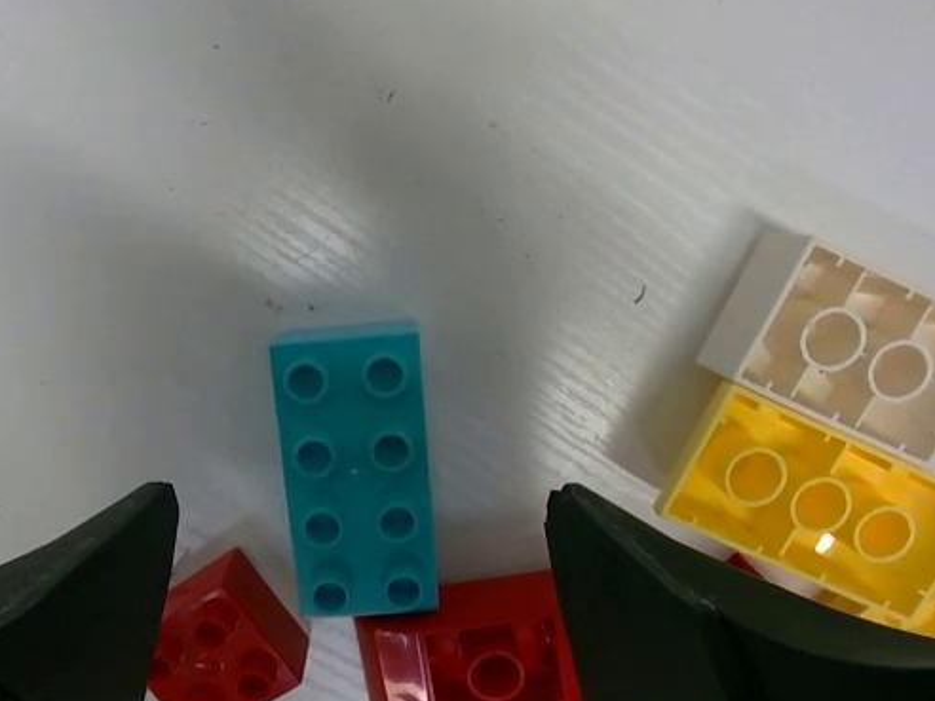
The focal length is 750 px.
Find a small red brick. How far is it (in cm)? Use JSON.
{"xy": [217, 643], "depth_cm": 17.2}
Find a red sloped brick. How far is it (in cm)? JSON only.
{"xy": [474, 660], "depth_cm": 16.6}
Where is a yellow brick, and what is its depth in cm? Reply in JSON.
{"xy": [820, 506], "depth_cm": 15.9}
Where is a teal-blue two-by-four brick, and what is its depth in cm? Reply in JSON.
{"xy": [354, 468], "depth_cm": 15.9}
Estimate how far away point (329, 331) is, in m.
0.165
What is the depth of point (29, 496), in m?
0.181
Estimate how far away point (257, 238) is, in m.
0.166
